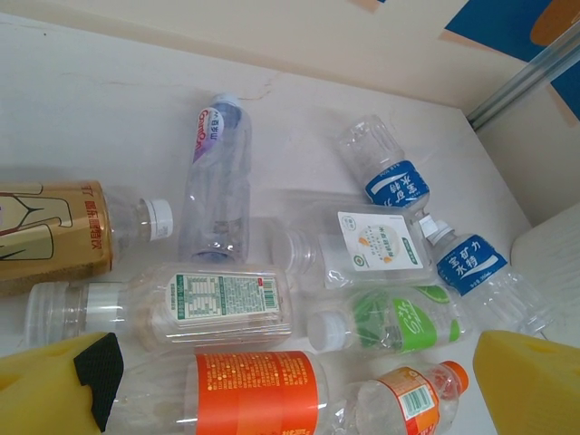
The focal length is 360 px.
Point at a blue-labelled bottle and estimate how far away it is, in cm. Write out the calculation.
Location: (397, 186)
Edges: (351, 125), (414, 213)
Apparent span = √((414 - 351)² + (213 - 125)²) = 108 px
Actual span ≈ 12.8 cm
Depth = focal length · actual span / apparent span = 360 · 12.8 / 108 = 42.7 cm
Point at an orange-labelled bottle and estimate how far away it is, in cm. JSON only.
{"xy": [258, 391], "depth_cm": 21.4}
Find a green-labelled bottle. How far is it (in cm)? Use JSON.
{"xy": [408, 319], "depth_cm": 30.3}
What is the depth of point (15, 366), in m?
0.073
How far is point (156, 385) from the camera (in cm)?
23.5
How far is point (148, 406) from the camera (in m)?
0.231
